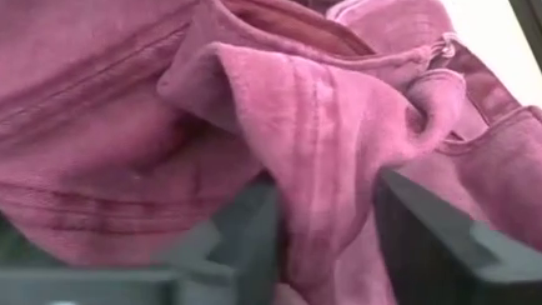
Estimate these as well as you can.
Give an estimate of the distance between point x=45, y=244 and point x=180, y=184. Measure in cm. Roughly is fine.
4 cm.
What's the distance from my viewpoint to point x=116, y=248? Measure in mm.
128 mm.
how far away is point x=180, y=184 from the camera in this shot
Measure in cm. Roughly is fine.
13 cm.
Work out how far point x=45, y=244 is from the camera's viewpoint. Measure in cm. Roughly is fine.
12 cm.
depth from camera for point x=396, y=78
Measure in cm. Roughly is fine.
12 cm.
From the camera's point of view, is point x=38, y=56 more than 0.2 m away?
No.
